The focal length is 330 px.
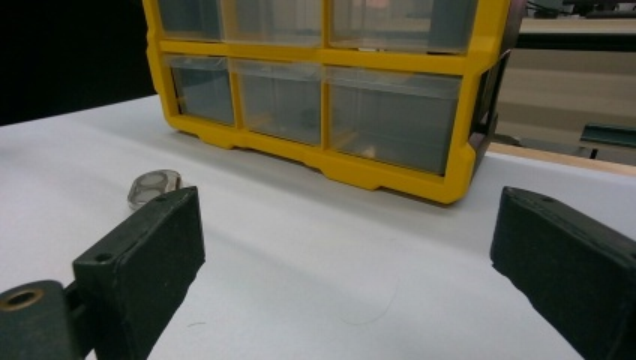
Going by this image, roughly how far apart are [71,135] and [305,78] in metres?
0.37

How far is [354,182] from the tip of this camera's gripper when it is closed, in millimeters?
195

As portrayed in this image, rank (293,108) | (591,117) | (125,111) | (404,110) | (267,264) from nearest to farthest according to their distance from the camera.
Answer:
(267,264), (404,110), (293,108), (125,111), (591,117)

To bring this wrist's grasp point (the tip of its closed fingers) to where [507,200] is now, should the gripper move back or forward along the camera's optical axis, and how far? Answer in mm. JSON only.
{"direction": "back", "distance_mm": 24}

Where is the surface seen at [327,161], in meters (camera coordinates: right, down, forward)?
(0.010, -0.018, 0.314)

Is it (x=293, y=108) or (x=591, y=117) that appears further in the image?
(x=591, y=117)

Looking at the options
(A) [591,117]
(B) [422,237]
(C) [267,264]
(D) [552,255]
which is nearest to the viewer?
(D) [552,255]

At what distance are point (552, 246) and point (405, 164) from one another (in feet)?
0.69

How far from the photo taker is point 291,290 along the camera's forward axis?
19.3 cm

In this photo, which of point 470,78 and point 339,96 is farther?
point 339,96

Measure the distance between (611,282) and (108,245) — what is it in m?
0.10

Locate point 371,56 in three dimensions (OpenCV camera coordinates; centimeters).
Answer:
(4.2, -9.6, 25.4)

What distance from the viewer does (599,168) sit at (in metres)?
0.38

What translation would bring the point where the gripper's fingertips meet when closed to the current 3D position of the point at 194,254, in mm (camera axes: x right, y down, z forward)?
(-42, 14, -24)

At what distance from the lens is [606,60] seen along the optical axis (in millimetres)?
1078

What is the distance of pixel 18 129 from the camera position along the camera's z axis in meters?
0.48

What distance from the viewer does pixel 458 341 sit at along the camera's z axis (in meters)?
0.16

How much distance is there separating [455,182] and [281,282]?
0.15m

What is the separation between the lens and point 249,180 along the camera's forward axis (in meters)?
0.32

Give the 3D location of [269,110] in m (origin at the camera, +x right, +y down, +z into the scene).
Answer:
(-0.052, -0.075, 0.352)

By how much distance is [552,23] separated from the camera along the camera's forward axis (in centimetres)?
111.7

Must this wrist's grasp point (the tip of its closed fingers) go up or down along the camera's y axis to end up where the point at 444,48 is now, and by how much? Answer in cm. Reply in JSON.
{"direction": "up", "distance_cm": 9.9}

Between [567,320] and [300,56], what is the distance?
270 mm

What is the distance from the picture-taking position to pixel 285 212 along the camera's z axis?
27.0 cm

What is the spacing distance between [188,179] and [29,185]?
15.6 cm

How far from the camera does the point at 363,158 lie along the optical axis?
0.30 metres

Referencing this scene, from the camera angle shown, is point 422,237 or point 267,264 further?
point 422,237
